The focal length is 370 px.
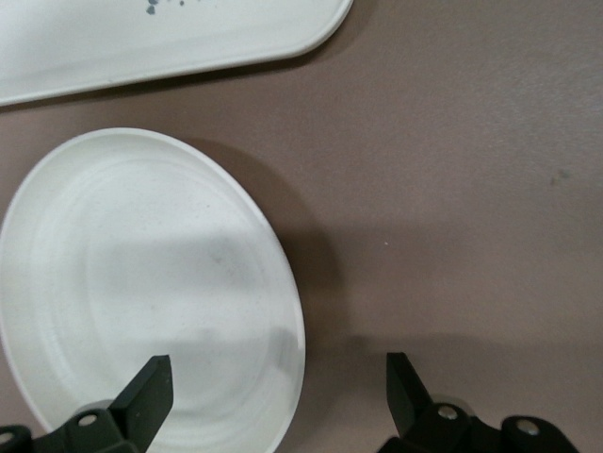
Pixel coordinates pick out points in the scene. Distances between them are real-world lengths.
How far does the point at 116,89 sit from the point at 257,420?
19.2 cm

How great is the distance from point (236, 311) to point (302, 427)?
6.9 centimetres

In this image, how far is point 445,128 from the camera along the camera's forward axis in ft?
0.50

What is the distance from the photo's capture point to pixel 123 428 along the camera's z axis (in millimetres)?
112

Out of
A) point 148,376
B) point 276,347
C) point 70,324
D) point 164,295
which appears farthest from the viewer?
point 70,324

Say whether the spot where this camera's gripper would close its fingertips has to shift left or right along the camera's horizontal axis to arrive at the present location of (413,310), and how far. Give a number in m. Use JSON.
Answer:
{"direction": "right", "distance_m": 0.060}

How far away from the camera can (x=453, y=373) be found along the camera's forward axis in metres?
0.16

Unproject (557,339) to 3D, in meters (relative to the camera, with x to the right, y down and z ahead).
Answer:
(0.103, 0.045, 0.147)

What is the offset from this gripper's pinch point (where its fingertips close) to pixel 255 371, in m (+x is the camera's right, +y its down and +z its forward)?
(-0.013, 0.011, 0.017)

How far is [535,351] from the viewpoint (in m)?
0.15

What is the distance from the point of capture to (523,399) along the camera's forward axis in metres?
0.15

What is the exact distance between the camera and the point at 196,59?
0.571ft

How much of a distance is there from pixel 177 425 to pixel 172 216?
115 mm

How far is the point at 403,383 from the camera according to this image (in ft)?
0.40

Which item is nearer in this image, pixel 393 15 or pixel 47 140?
pixel 393 15

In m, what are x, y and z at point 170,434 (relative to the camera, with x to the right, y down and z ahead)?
(-0.074, 0.115, 0.201)

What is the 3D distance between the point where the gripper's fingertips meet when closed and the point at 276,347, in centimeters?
1.1

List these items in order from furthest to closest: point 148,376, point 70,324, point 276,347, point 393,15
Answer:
point 70,324
point 276,347
point 393,15
point 148,376

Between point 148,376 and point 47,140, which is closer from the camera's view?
point 148,376

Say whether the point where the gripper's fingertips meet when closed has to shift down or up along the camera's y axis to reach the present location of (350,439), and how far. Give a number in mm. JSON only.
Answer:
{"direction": "down", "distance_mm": 44}

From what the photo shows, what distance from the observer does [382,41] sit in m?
0.16

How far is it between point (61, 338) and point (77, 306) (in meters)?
0.02

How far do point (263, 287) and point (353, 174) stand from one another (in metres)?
0.07

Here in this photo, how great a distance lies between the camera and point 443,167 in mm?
155

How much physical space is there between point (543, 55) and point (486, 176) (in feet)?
0.16

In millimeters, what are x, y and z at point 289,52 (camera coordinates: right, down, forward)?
(-6, -78, 161)

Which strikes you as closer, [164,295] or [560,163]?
[560,163]
